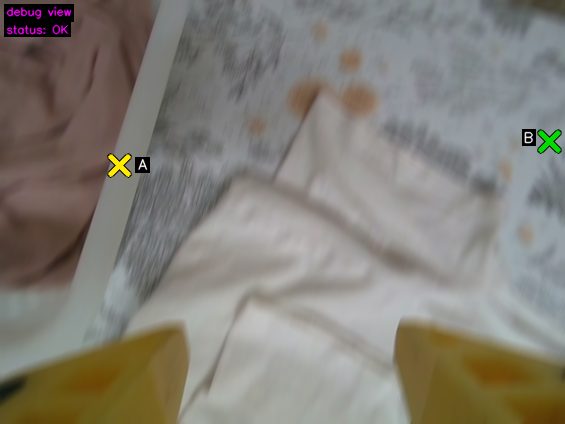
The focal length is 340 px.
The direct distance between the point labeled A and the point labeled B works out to thirty-six centimetres.
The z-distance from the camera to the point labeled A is fifteen centimetres.
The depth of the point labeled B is thirty-one centimetres.
